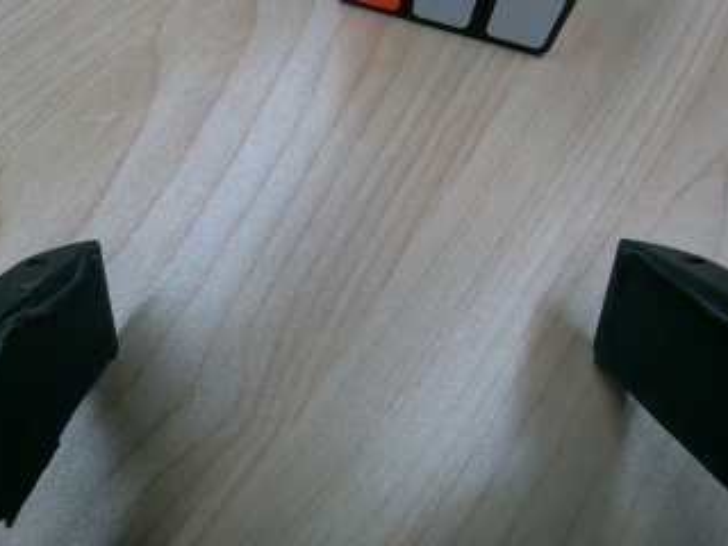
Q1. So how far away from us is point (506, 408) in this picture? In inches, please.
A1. 3.7 inches

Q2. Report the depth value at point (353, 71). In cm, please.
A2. 12.2 centimeters

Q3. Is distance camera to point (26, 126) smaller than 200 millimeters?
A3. yes

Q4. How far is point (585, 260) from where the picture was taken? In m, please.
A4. 0.107 meters

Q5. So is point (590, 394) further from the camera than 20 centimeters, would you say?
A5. no

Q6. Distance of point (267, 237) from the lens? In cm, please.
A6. 10.3 centimeters

